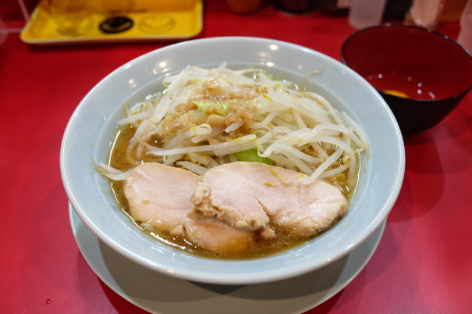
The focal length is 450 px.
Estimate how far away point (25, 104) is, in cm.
41.1
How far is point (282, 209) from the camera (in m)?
0.263
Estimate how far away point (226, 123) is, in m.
0.289
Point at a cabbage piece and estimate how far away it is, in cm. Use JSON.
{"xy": [253, 157], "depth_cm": 28.9}
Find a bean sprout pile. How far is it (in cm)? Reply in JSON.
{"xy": [240, 126], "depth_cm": 29.2}
